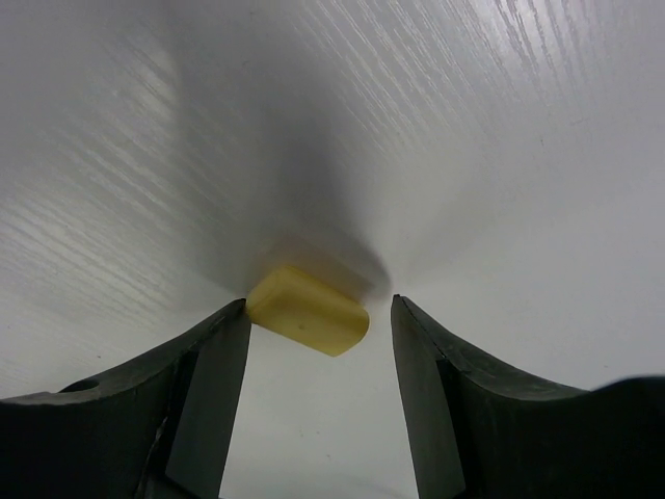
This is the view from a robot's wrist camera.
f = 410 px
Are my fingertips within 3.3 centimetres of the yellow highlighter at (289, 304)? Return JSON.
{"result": true}

